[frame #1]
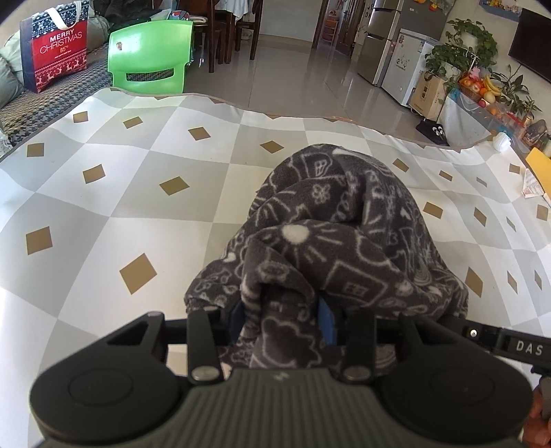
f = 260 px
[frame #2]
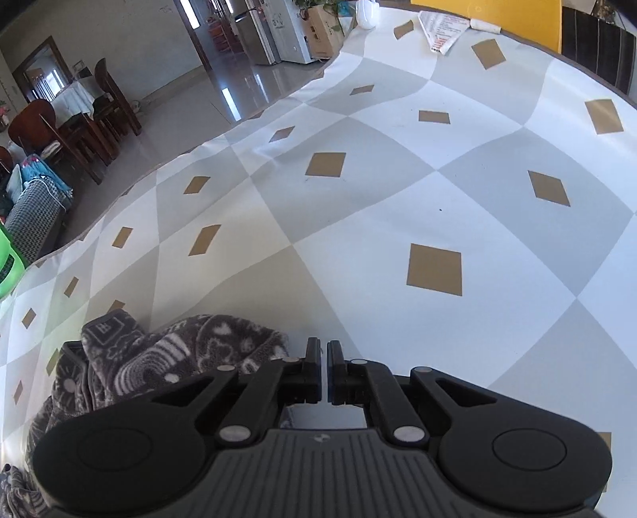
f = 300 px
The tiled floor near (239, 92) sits 181 centimeters from the camera.
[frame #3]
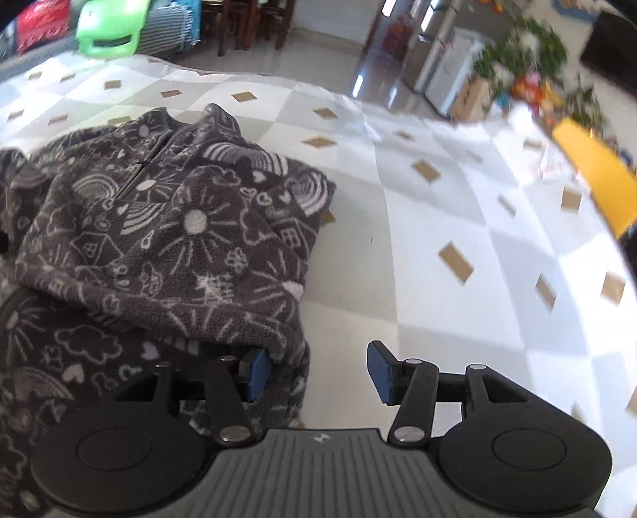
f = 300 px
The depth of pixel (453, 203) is 38 centimeters.
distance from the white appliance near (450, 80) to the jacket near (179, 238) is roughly 230 centimeters
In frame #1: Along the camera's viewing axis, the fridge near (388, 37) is 177 centimeters out.
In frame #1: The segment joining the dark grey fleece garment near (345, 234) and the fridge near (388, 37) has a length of 274 centimeters.
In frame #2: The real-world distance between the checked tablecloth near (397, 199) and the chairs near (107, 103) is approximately 269 centimeters.
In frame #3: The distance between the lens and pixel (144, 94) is 46 centimeters.
